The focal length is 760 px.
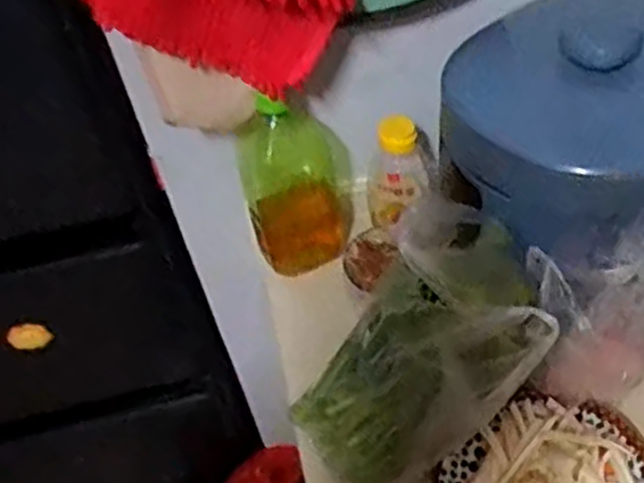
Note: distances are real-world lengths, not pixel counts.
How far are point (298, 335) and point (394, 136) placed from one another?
12.29 inches

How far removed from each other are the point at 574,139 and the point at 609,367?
214 mm

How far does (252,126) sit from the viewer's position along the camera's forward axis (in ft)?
2.608

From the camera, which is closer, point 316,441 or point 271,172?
point 316,441

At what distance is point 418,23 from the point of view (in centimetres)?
78.8

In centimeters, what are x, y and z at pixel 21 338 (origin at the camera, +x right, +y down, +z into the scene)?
(-41.4, 13.8, 111.0)

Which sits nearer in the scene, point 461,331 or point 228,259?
point 461,331

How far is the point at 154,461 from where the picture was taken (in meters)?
1.383

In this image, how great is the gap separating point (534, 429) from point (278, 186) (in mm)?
379

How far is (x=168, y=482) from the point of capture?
1.420 metres

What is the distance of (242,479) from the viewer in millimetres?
1271

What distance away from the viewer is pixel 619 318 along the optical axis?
639 mm

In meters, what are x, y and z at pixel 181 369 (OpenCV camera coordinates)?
(-0.215, 0.200, 1.195)

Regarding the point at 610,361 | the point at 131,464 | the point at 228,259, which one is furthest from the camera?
the point at 131,464

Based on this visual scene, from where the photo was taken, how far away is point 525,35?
0.697 m

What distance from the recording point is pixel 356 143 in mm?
871

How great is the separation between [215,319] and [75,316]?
197 millimetres

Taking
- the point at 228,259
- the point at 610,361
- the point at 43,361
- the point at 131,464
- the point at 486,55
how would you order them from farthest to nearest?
the point at 131,464 > the point at 43,361 > the point at 228,259 > the point at 486,55 > the point at 610,361

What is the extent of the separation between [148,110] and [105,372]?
507mm

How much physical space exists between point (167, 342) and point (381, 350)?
0.570m

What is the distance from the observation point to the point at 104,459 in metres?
1.360

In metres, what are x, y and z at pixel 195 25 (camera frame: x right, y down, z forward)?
(-0.107, -0.185, 0.707)

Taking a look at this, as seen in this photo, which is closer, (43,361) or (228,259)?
(228,259)
